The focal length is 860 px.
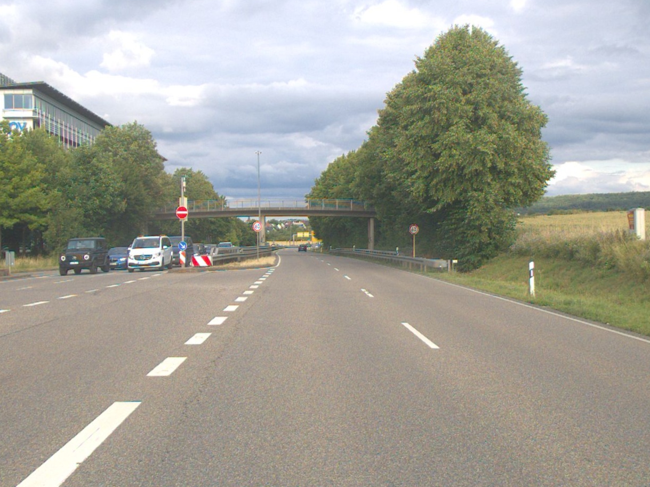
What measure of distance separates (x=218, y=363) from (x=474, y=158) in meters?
36.8

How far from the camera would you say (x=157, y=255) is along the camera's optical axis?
4705 centimetres

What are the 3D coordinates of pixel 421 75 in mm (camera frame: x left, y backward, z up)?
(-5419, -48209, 8995)

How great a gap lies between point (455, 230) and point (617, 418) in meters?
41.2

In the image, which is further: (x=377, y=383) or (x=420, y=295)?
(x=420, y=295)

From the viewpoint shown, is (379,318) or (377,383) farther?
(379,318)

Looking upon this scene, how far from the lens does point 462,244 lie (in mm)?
48928

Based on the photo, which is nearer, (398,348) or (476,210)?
(398,348)

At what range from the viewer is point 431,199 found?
48438mm

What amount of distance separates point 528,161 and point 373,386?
130ft

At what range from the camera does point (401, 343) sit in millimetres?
13132

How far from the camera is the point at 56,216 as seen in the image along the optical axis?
74.8m

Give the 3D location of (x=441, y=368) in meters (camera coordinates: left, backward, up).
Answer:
(-1.42, -10.51, -1.46)

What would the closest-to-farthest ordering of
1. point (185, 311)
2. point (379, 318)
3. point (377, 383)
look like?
point (377, 383), point (379, 318), point (185, 311)

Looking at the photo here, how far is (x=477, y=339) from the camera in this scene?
14046 millimetres

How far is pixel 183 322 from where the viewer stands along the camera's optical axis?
16.4 meters

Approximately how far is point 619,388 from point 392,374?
2495 millimetres

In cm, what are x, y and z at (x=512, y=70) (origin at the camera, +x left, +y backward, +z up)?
(-1115, -5131, 984)

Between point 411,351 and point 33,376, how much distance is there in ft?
16.7

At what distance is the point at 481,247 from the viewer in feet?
157

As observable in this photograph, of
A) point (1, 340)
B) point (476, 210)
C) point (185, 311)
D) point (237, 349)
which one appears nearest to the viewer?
point (237, 349)

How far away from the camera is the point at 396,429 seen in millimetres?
7132

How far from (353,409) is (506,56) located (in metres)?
46.5
